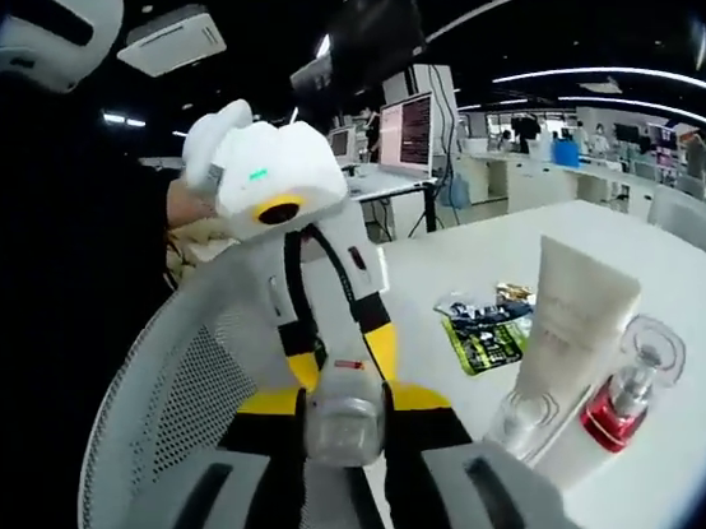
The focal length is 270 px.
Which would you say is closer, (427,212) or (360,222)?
(360,222)

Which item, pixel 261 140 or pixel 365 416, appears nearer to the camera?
pixel 365 416

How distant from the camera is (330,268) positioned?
0.569 m

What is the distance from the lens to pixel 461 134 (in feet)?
11.331

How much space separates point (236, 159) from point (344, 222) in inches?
3.24

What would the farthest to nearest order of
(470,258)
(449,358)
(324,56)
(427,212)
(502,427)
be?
(324,56)
(427,212)
(470,258)
(449,358)
(502,427)

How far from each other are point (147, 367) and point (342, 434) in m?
0.131

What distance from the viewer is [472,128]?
4564 millimetres

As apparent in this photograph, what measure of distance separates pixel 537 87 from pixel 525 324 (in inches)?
226.13

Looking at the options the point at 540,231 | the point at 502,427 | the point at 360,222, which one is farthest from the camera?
the point at 540,231

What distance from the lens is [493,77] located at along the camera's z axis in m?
3.694

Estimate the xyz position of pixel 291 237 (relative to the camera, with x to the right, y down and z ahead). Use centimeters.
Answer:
(-4.2, -1.8, 17.9)

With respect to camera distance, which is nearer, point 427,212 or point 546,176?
point 427,212

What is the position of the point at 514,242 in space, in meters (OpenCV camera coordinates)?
(0.373, -0.051, 0.541)

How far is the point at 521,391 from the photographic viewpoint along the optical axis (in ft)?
0.404

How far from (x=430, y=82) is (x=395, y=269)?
447.2 cm

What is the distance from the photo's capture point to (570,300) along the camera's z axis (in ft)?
0.301

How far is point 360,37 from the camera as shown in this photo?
57.3cm

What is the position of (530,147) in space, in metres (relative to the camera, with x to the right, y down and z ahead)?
(1.937, -1.274, 2.245)

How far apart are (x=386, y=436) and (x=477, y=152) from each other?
387.1cm

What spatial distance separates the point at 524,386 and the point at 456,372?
0.497ft

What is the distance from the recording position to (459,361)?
0.909 ft

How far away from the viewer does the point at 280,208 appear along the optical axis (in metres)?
0.127
